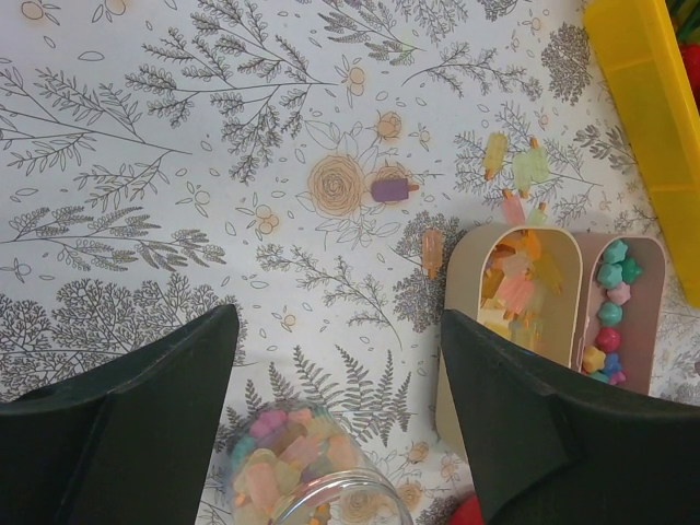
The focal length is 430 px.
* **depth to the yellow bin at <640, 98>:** 350 mm
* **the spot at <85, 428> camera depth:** 64 mm
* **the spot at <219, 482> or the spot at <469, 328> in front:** the spot at <469, 328>
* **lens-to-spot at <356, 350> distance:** 305 mm
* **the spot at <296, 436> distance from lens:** 256 mm
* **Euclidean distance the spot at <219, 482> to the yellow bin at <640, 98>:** 436 mm
